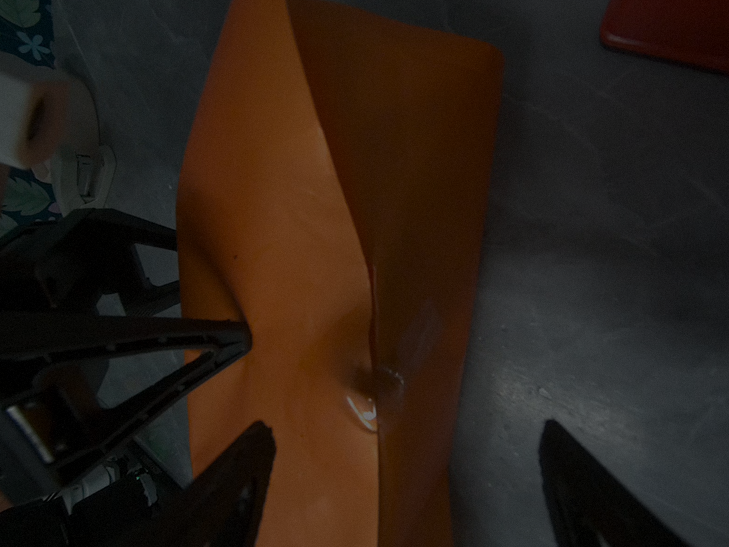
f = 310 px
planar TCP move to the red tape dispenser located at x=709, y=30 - 10.3 cm right, 10.5 cm up.
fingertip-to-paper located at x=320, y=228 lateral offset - 2.4 cm left.
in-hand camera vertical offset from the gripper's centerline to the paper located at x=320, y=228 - 5.2 cm up.
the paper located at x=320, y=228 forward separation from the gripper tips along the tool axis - 2.9 cm.
